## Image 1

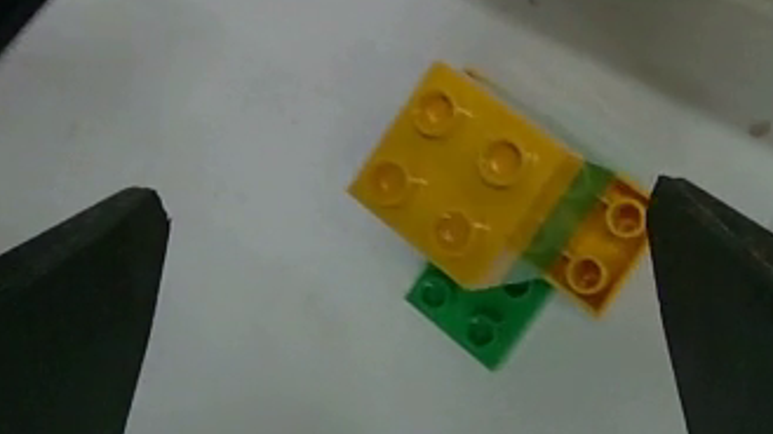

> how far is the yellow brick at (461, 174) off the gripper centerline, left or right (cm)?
Right 1.0 cm.
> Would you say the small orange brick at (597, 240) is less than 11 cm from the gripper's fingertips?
Yes.
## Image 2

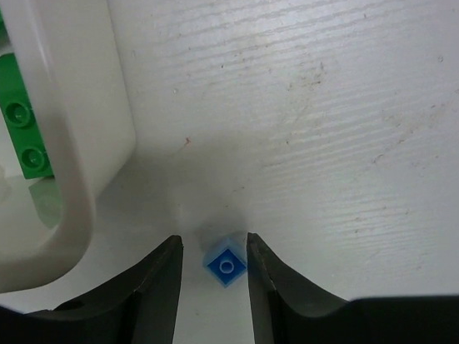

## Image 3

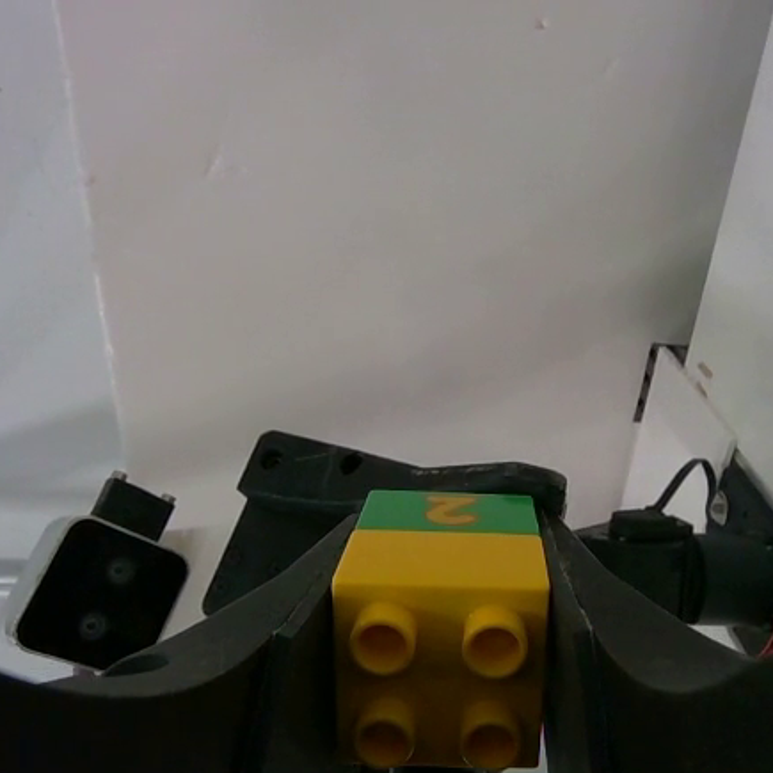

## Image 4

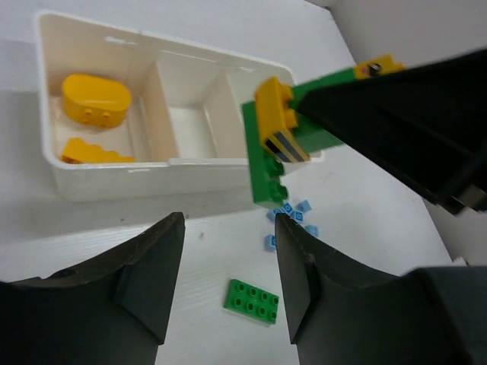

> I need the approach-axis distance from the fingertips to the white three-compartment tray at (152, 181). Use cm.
9.2 cm.
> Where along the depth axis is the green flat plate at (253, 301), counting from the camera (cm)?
32.7 cm.
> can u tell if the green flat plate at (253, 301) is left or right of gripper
Right.
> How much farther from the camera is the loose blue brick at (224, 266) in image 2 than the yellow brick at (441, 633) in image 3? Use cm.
5.3 cm.
